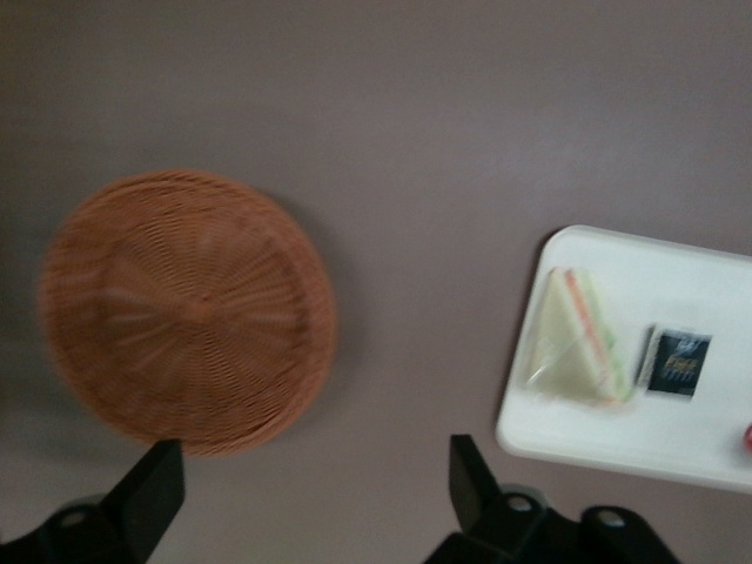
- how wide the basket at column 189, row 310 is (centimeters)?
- ~28.9 centimeters
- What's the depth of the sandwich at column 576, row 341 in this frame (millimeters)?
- ~506 millimeters
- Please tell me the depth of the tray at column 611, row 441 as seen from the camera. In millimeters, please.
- ~533 millimeters
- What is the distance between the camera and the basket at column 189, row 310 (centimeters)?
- ~48.7 centimeters
